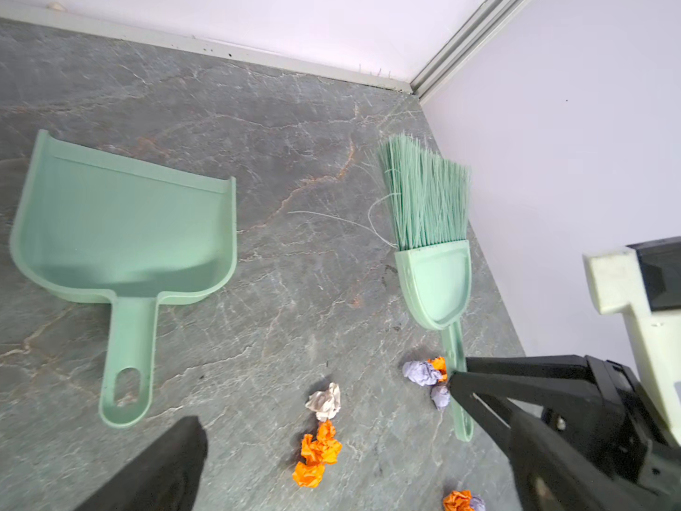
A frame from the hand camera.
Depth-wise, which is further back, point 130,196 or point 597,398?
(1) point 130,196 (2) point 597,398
(1)
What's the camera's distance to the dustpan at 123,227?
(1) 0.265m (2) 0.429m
(1)
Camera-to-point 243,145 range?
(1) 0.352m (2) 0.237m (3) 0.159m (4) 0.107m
(1)
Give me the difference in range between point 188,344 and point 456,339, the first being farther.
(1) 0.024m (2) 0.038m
(2)
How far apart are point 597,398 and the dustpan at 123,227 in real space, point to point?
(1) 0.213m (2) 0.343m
(2)
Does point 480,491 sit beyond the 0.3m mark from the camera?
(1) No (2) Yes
(2)
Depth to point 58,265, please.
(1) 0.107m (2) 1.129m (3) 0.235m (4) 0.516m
(3)
